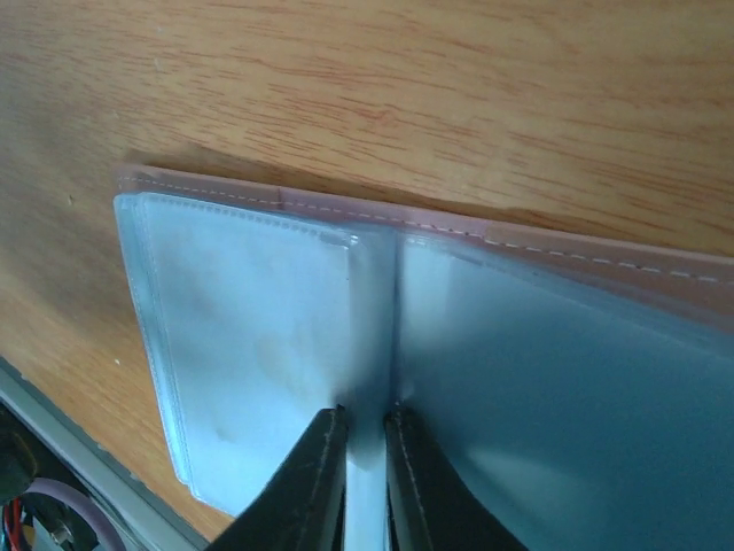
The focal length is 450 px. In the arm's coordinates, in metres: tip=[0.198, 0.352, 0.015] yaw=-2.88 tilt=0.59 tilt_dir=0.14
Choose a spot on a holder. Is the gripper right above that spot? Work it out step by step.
Holder: at (241, 333)
Spot straight below the gripper: (366, 432)
Gap right in the image ≈ -0.031 m
Gap up in the image ≈ 0.017 m
Image right, in the arm's axes = (cos(yaw), sin(yaw)) = (cos(-2.88), sin(-2.88)) = (-0.966, -0.259)
Image up, in the arm's axes = (-sin(yaw), cos(yaw)) = (0.259, -0.966)
Move = gap right × image right + gap up × image up = -0.031 × (-0.966, -0.259) + 0.017 × (0.259, -0.966) = (0.034, -0.008) m
Goal = tip + move = (0.198, 0.352) + (0.034, -0.008) = (0.232, 0.344) m
Distance to move = √(0.034² + (-0.008)²) = 0.035 m
Lined up (within 0.02 m)? 0.035 ≥ 0.02, so no
